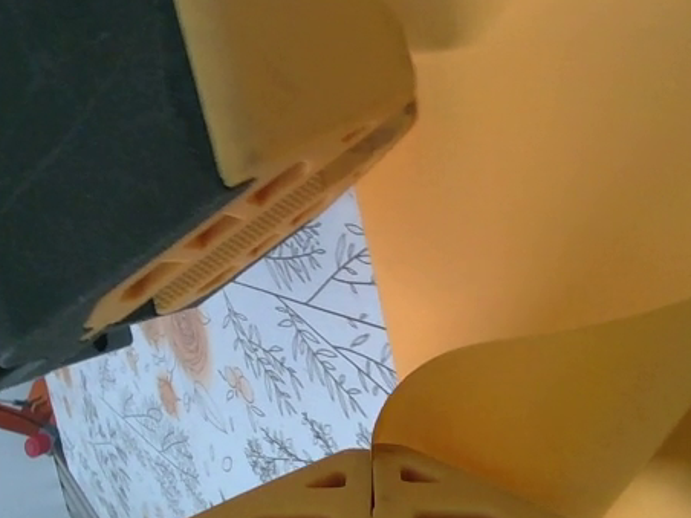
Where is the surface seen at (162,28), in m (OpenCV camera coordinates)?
(-0.022, -0.027, 0.072)

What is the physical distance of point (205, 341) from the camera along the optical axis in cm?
22.2

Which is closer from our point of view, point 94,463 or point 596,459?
point 596,459

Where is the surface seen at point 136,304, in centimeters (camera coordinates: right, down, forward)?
(-3.1, 0.7, 9.1)

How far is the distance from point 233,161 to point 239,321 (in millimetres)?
130

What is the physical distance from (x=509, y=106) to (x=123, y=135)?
0.058 metres

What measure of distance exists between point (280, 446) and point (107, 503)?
0.342m

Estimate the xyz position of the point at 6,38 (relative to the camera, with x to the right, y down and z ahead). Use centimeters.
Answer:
(-4.0, -2.6, 7.3)

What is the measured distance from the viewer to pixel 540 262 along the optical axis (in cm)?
9.7

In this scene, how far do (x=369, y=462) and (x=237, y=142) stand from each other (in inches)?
1.84

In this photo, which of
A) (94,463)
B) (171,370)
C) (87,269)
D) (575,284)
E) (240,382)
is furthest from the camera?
(94,463)

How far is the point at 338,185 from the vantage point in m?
0.113

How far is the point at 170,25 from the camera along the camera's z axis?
2.84 inches

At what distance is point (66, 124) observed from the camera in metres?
0.073

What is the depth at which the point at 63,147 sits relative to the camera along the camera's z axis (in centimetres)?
7.3

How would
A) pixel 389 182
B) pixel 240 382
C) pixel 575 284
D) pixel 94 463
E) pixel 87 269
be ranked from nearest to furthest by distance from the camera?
pixel 87 269, pixel 575 284, pixel 389 182, pixel 240 382, pixel 94 463

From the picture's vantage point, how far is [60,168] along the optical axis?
73mm

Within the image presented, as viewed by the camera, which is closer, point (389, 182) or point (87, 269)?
point (87, 269)

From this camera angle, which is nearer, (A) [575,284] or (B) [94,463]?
(A) [575,284]

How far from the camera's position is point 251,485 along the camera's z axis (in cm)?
22.3

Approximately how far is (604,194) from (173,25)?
0.062 m

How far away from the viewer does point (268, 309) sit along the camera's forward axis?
178mm
